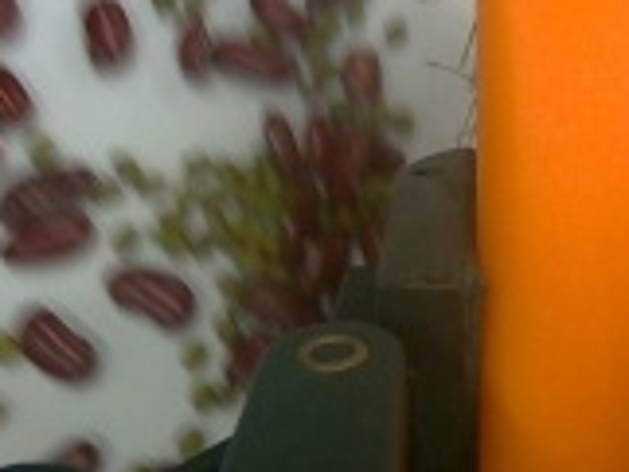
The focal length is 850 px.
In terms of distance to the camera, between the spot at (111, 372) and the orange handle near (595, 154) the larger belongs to the spot at (111, 372).
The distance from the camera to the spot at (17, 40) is eighteen centimetres.
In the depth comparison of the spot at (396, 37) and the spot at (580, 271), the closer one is the spot at (580, 271).
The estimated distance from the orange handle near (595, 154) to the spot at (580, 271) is one centimetre.
